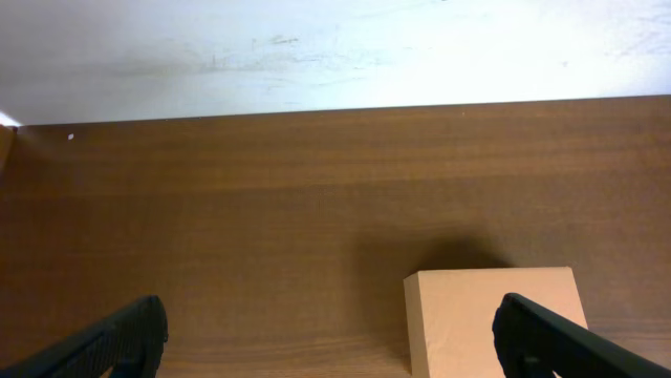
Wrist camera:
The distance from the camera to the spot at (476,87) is 60cm.
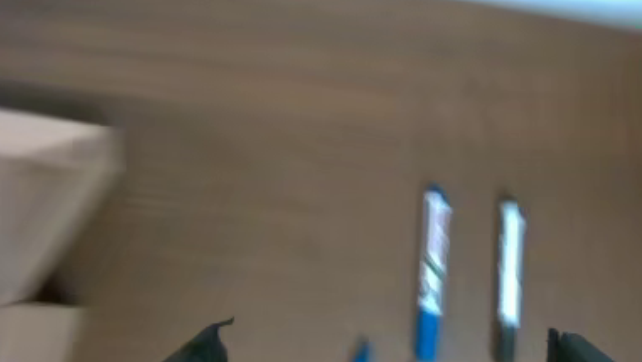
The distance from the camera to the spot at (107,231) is 46cm.
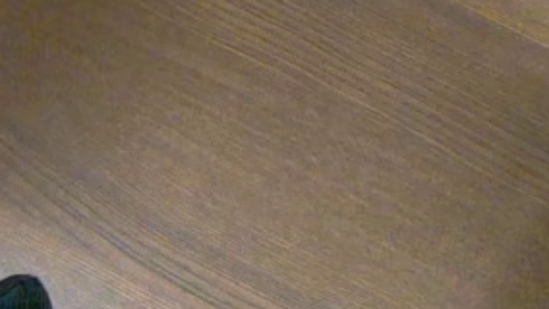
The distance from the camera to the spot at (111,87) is 48cm.
